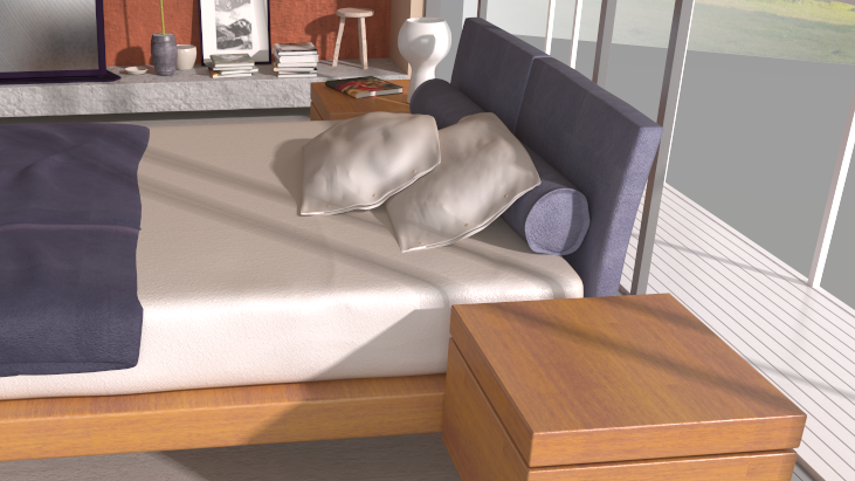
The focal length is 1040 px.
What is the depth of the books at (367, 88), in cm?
470.9
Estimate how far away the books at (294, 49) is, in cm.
650.0
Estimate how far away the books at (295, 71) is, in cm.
655.5
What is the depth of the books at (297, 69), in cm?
655.2
